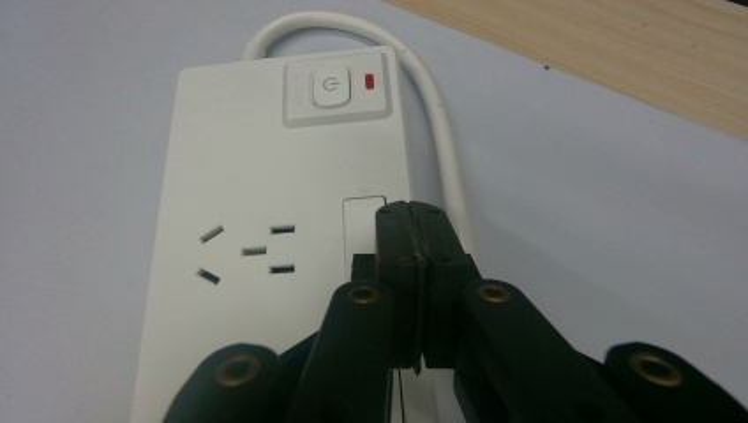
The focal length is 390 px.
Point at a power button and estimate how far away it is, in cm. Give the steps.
Position in the image: (330, 80)
Edge pixels: (313, 86), (350, 86)
Span in pixels = 350 - 313 = 37 px
Physical span ≈ 1.3 cm
Distance = focal length * physical span / span in pixels = 390 * 1.3 / 37 = 13.7 cm
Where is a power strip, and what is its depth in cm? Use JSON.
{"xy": [286, 159], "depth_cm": 13.1}
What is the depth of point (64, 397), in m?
0.133
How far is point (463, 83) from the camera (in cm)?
16.5
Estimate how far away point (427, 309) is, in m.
0.075
